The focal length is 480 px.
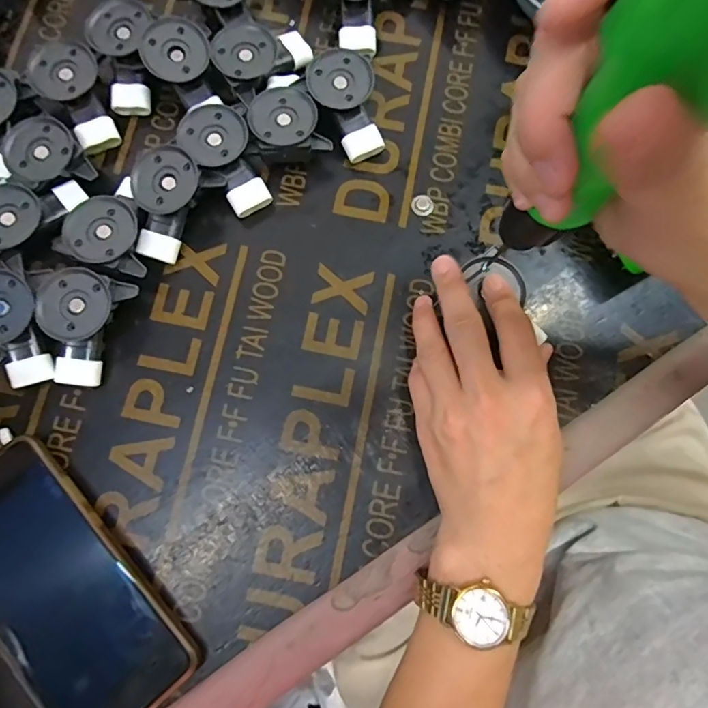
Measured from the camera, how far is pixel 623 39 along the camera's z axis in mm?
132

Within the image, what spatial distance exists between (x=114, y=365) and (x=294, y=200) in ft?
0.52

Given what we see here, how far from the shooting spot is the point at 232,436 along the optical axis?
29.3cm

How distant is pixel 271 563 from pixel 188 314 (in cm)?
16.0

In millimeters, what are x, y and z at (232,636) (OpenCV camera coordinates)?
(-68, 157, 270)

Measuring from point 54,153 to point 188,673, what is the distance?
320mm

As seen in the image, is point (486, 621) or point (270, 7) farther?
point (270, 7)

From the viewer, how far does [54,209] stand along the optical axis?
1.007 ft

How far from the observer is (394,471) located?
0.29 metres

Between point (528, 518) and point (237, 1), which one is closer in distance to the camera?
point (528, 518)

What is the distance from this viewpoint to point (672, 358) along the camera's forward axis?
298mm

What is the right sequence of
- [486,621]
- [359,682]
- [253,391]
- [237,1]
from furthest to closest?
[359,682], [237,1], [253,391], [486,621]

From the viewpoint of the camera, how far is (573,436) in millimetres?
291

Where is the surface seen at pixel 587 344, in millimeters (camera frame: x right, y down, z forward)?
(148, -6, 306)

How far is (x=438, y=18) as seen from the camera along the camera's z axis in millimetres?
355

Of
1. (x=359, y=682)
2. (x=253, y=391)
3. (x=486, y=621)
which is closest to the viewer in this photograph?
(x=486, y=621)

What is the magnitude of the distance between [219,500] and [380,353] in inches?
5.15

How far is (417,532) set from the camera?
27.9 centimetres

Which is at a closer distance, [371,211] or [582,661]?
[582,661]

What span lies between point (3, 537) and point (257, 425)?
21.6cm

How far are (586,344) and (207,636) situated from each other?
284 mm

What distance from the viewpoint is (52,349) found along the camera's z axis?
0.964 feet

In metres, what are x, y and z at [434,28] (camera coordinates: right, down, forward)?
(0.058, -0.237, 0.353)
